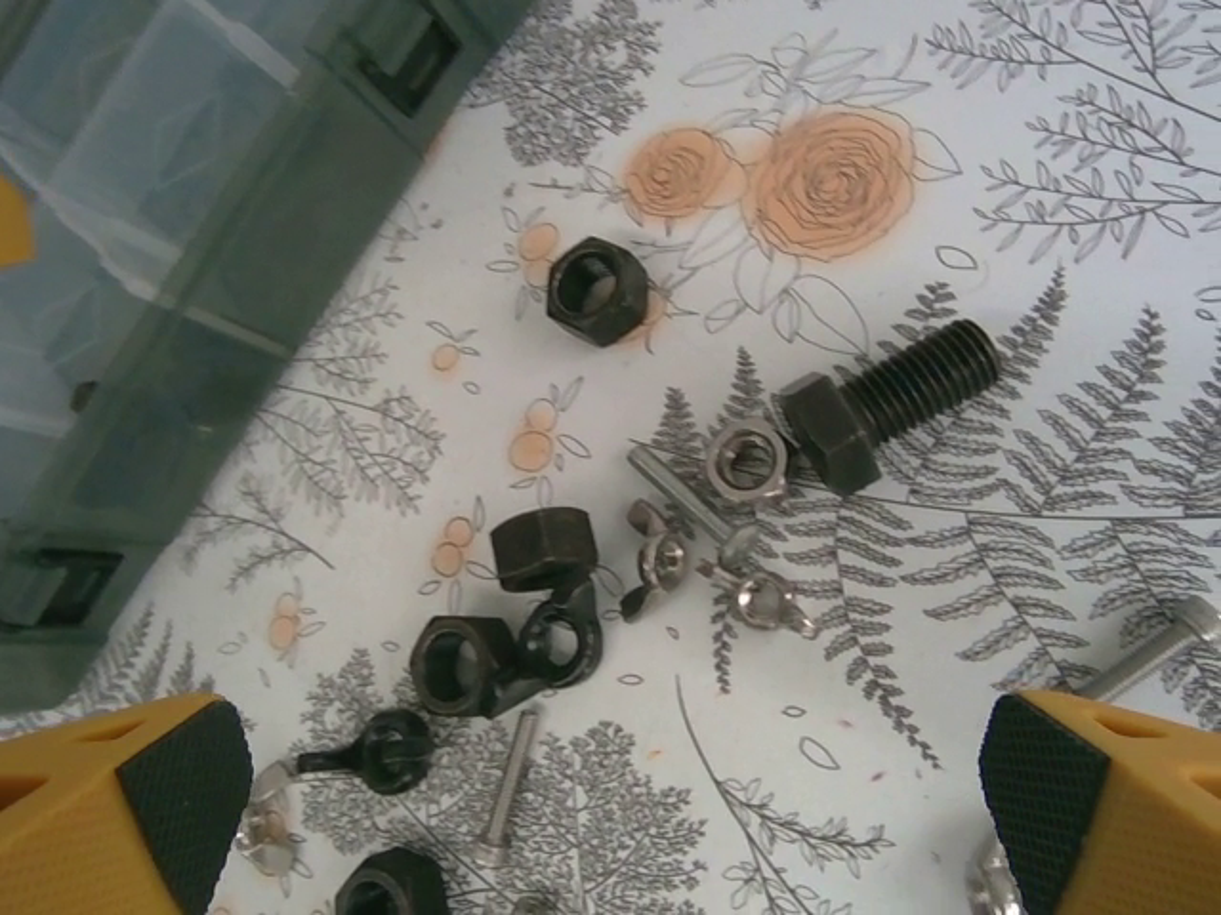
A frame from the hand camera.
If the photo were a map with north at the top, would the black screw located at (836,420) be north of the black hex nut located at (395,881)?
yes
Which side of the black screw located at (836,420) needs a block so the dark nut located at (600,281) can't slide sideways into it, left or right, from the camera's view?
left
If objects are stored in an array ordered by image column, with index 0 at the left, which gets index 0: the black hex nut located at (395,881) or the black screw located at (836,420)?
the black hex nut
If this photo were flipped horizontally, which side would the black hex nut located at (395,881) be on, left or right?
right
